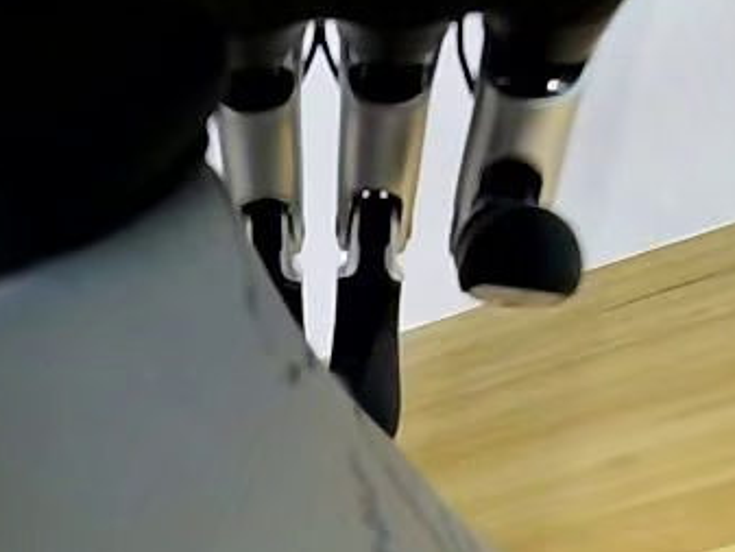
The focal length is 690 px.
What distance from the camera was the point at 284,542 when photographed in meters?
0.068

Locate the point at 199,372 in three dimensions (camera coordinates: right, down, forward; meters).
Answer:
(-0.017, 0.009, 0.067)

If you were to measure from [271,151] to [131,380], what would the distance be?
0.304 feet

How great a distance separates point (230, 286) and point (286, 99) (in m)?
0.081

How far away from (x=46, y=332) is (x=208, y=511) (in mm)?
23

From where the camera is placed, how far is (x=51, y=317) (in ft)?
0.188

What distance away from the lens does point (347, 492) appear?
8.0 centimetres

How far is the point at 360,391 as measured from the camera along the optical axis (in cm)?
11.7

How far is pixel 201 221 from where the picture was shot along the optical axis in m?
0.074

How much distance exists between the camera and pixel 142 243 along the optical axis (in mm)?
67

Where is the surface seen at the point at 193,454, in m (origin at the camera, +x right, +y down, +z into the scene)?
(-0.017, 0.017, 0.063)

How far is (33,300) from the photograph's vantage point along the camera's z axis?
5.7cm

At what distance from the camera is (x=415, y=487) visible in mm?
96

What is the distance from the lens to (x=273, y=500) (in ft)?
0.227

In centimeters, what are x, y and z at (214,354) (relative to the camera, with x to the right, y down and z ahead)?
(-1.6, 0.8, 7.0)

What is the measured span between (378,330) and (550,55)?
0.048 m

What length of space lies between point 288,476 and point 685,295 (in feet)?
0.516
